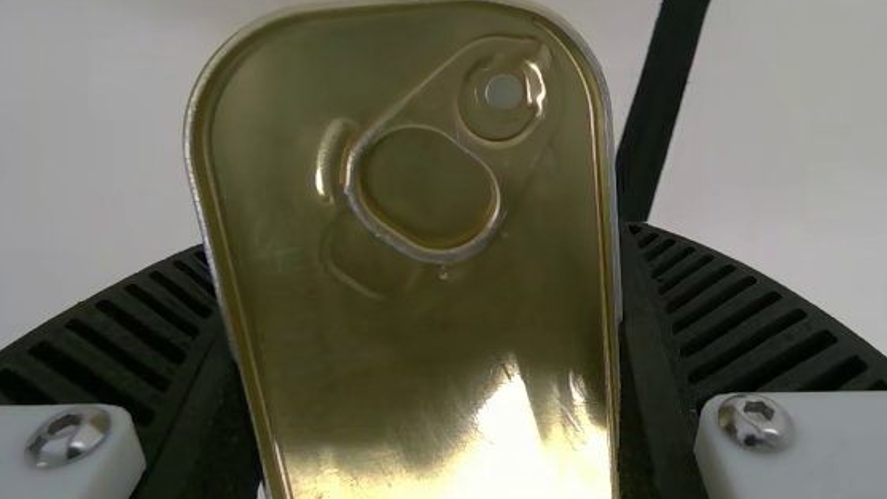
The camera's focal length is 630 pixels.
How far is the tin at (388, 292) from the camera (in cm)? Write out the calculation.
Actual size ≈ 5.5 cm
Endpoints: (220, 301), (617, 280)
Size in pixels = √((617 - 220)² + (301 - 280)²) = 398 px
Distance from the camera = focal length · actual size / size in pixels = 630 · 5.5 / 398 = 8.7 cm
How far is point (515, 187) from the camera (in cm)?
8.7
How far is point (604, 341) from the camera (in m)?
0.09
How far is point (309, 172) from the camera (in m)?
0.08
